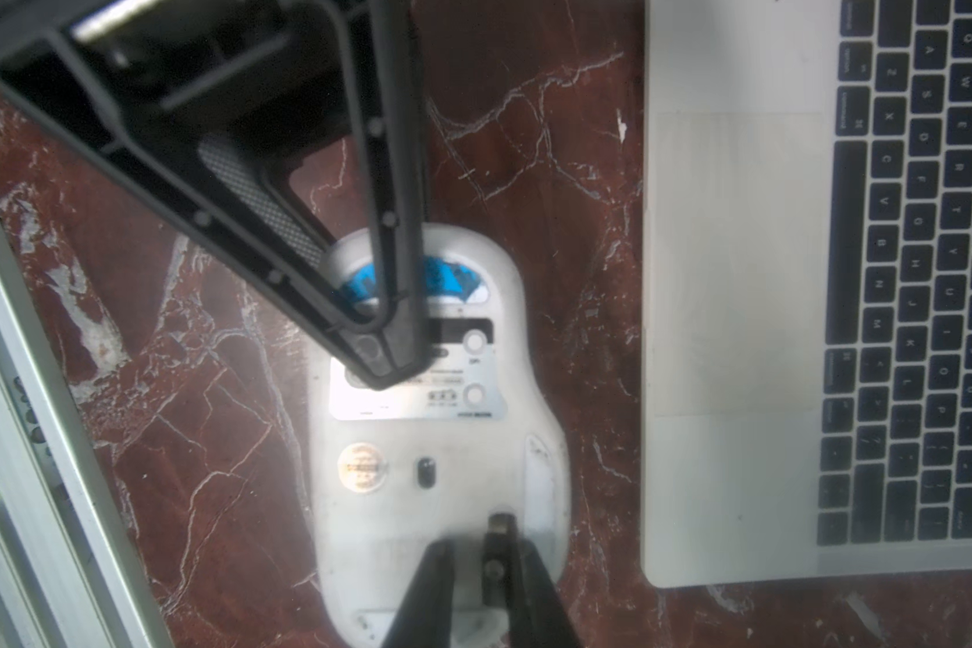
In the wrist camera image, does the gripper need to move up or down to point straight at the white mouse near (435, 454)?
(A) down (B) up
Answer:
B
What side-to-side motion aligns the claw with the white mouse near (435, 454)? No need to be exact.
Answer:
1 centimetre to the left.
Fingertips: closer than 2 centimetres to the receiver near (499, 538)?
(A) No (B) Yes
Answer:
B
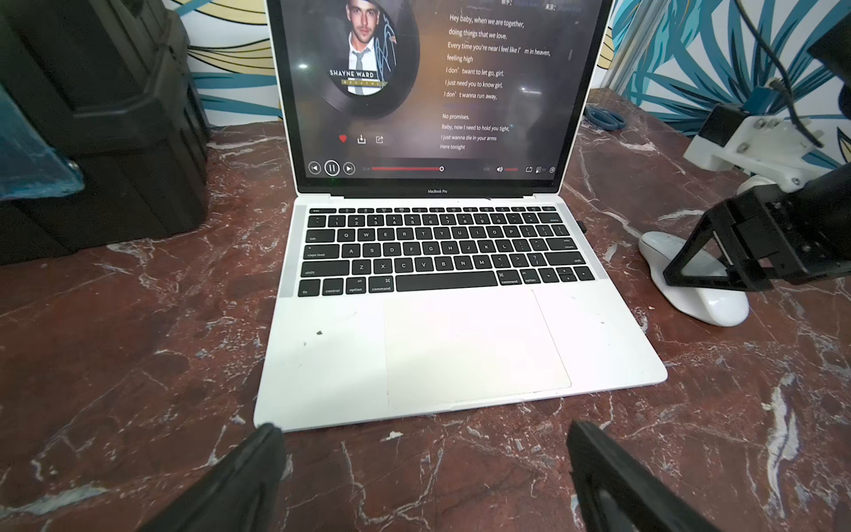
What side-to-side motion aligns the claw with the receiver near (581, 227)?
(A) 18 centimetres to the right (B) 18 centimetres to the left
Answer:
A
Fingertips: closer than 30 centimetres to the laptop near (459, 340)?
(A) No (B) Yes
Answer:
B
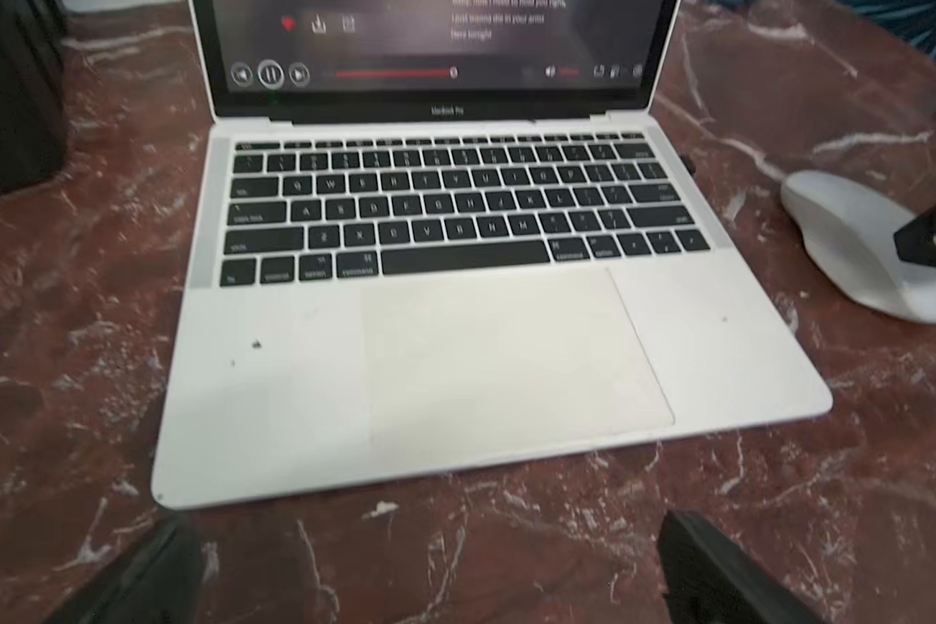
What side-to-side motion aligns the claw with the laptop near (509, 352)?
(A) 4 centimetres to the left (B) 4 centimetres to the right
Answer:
B
